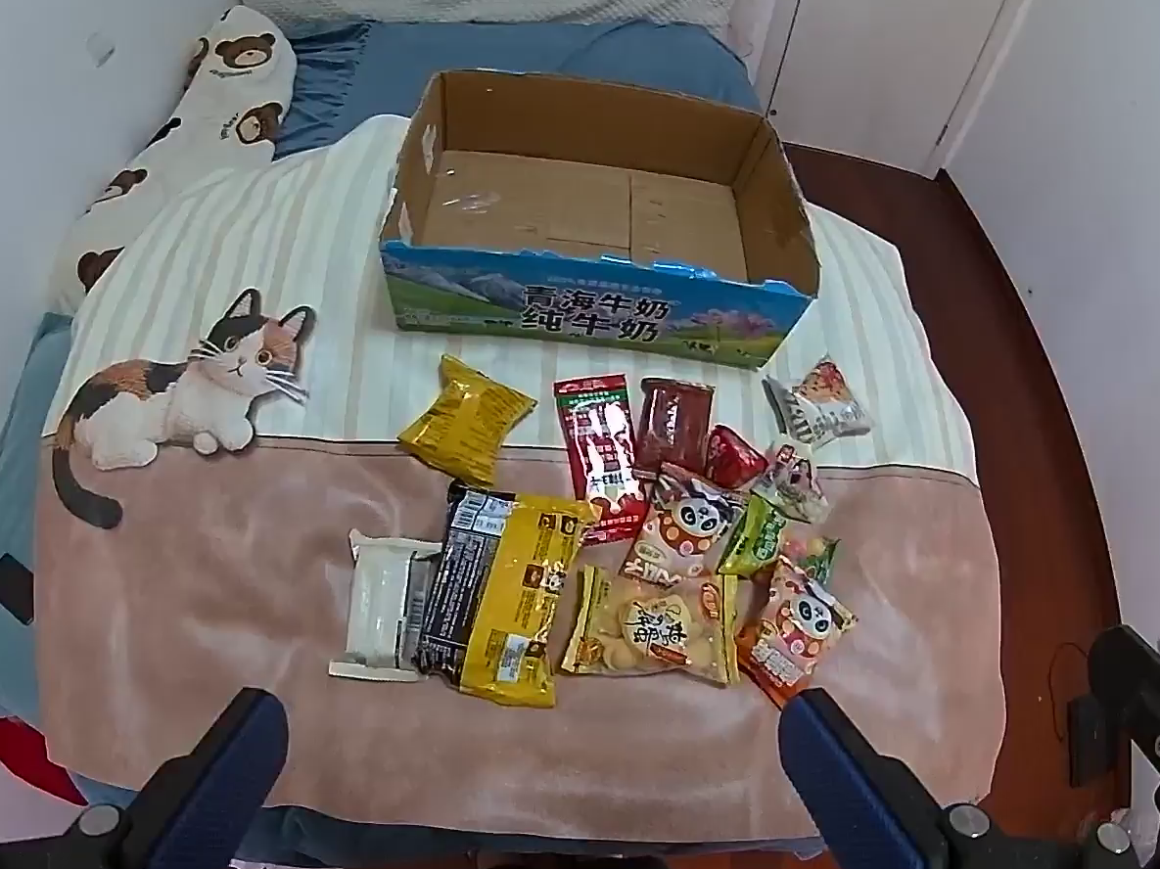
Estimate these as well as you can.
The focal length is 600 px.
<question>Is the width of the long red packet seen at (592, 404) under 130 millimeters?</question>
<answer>yep</answer>
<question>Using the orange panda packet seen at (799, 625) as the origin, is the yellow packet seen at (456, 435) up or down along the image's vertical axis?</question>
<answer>up</answer>
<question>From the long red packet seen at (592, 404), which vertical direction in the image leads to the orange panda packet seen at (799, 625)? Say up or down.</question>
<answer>down</answer>
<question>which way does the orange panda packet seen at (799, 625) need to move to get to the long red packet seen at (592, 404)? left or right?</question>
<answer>left</answer>
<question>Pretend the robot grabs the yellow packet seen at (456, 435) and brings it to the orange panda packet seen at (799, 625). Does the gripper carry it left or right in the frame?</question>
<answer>right</answer>
